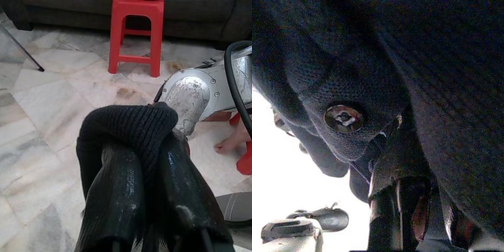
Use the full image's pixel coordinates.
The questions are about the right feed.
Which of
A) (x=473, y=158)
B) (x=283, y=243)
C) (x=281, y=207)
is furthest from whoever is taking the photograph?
(x=281, y=207)

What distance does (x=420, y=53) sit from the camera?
0.050 metres

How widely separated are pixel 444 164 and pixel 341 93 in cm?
3.4

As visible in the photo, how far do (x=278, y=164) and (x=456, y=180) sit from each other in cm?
68.8

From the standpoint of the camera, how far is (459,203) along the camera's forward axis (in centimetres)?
5.4

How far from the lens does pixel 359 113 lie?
0.066 meters

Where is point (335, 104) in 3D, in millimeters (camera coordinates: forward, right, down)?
(63, -12, -6)

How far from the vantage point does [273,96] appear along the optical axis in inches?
2.82

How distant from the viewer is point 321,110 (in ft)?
0.210

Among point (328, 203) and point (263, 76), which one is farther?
point (328, 203)

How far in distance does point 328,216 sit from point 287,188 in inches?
5.81

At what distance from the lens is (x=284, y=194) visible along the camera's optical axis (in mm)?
636

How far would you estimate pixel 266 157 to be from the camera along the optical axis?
0.650m

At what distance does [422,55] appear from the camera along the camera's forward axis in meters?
0.050

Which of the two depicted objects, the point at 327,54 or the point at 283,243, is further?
the point at 283,243

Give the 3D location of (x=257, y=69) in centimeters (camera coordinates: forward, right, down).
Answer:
(6.6, -3.7, -1.7)

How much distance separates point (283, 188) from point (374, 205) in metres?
0.662
